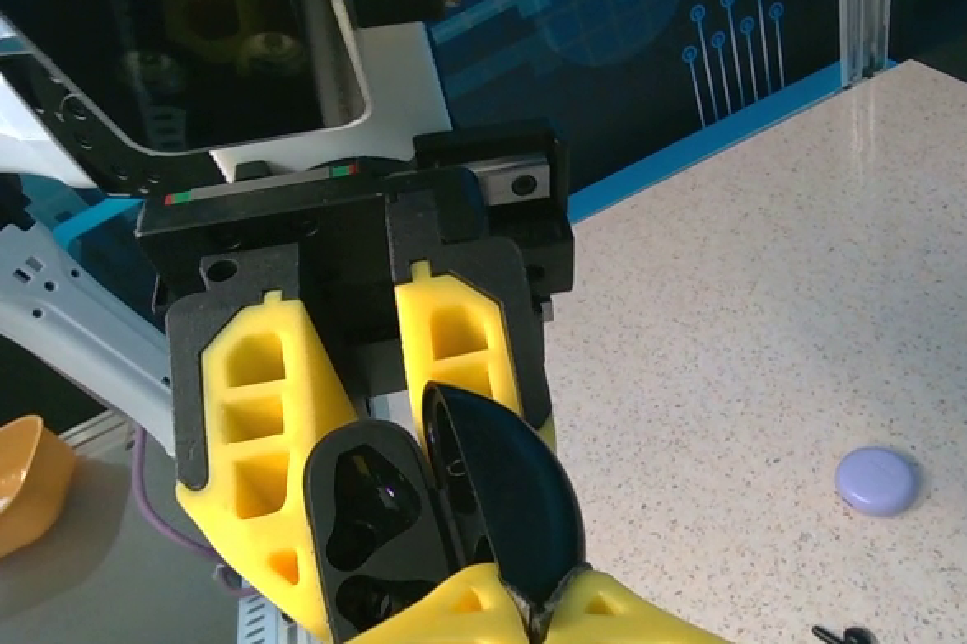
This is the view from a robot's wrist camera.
If this image were projected onto a see-through screen, is the earbud at x=844, y=638 on the left or right for viewers behind the screen?
Answer:
Left
If the earbud at x=844, y=638 were moved to the opposite side of the gripper, would it then be to the left of the gripper from the camera's view?
Answer:
Yes
